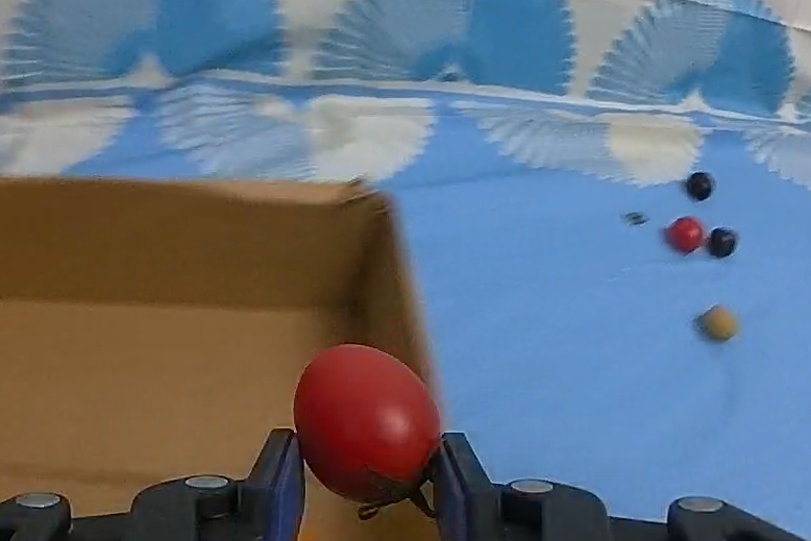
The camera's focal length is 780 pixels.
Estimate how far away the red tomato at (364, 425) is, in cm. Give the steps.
True span ≈ 2.9 cm
Edge pixels: (294, 400), (436, 451)
Span in pixels = √((436 - 294)² + (451 - 400)²) = 151 px
Depth = focal length × true span / span in pixels = 780 × 2.9 / 151 = 15.0 cm
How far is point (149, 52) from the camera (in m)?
0.687
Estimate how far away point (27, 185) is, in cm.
42.9
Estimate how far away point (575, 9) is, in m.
0.739
